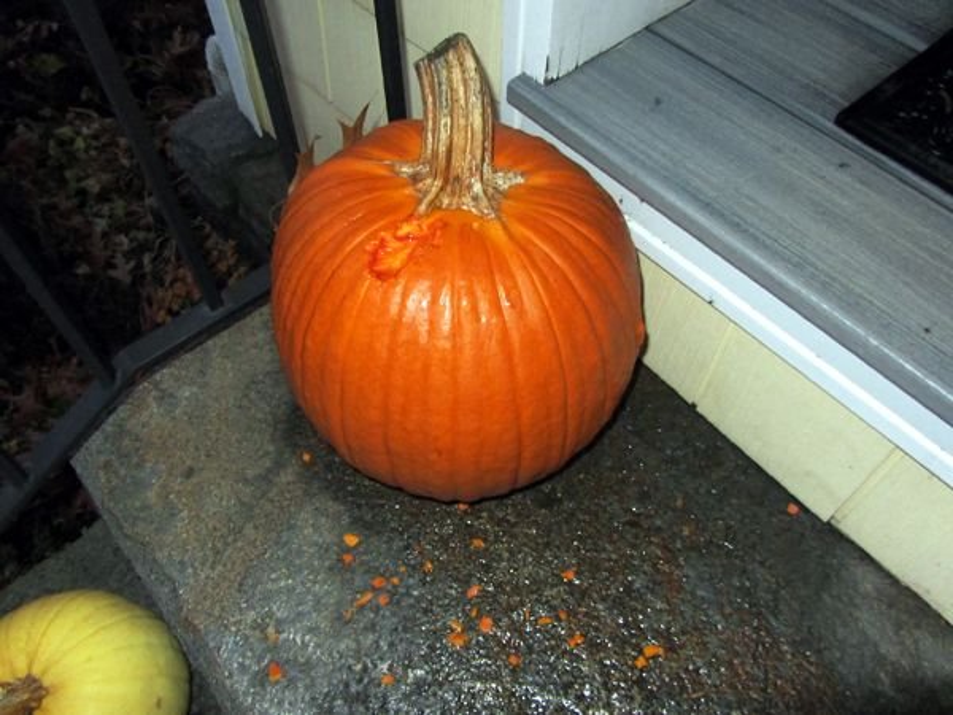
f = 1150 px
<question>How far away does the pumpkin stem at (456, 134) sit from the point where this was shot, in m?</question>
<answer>About 0.917 metres.</answer>
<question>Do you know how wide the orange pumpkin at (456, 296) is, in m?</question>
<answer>Probably around 0.305 metres.</answer>
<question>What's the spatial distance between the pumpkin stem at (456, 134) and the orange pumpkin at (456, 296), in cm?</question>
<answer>approx 12.9 centimetres</answer>
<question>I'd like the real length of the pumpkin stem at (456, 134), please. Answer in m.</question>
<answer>That's around 0.138 metres.</answer>
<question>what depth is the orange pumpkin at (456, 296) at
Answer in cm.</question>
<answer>I'd estimate 91.9 centimetres.</answer>
